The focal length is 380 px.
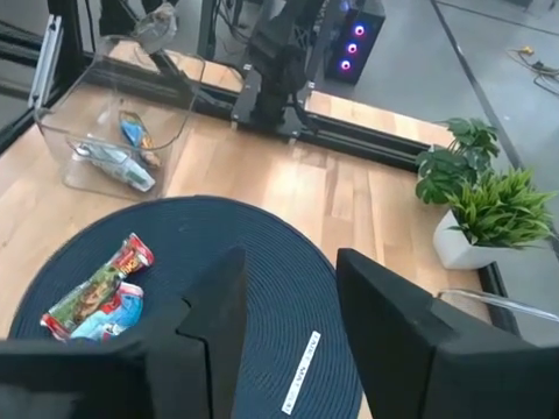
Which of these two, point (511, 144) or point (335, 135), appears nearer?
point (335, 135)

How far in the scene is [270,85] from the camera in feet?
2.067

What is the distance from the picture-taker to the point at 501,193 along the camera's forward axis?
19.07 inches

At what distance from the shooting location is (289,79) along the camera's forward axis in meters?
0.607

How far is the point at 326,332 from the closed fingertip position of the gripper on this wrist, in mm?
366

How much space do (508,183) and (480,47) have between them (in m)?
4.312

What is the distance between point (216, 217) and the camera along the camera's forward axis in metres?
0.522

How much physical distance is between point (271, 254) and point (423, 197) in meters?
0.252

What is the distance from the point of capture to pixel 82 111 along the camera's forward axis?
0.601m

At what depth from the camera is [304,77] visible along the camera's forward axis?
2.036ft

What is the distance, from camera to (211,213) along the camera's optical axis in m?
0.524

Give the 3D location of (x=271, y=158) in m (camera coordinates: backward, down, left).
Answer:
(-0.639, -0.086, 0.014)

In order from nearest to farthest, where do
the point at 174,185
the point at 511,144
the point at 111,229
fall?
the point at 111,229
the point at 174,185
the point at 511,144

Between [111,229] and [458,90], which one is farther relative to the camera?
[458,90]

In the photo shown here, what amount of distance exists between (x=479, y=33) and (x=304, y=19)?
4657 millimetres

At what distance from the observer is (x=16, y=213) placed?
0.448m

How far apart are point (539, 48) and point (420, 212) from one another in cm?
489.4

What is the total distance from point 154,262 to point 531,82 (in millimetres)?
4323

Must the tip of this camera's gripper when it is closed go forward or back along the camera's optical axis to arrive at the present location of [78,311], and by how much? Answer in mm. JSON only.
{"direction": "forward", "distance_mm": 261}

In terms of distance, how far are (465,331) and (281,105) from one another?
619 millimetres

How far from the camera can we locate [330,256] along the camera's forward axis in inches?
20.80

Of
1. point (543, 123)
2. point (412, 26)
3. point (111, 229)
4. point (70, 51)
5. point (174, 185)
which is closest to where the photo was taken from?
point (111, 229)

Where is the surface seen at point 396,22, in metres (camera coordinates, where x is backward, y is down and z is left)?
(-3.952, -1.940, -1.208)

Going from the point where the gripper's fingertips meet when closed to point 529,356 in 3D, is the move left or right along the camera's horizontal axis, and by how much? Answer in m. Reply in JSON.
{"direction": "right", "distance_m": 0.026}

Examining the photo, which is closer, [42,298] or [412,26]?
[42,298]

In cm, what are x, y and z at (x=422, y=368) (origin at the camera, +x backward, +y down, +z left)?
(-6.5, 2.7, -2.4)

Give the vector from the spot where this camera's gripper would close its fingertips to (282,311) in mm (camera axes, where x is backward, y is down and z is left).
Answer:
(-342, 104, 0)
